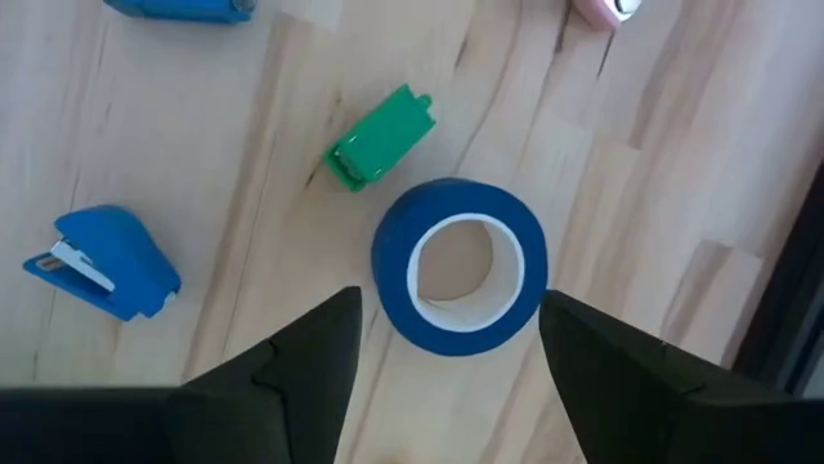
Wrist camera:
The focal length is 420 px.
Which of the two, the blue tape roll or the blue stapler seen at x=102, y=264, is farther from the gripper's fingertips right now?
The blue stapler

To be placed on the green stapler seen at x=379, y=135, does the blue tape roll have to go down or up in the frame?
Up

gripper right or left of the green stapler seen at x=379, y=135?
Right

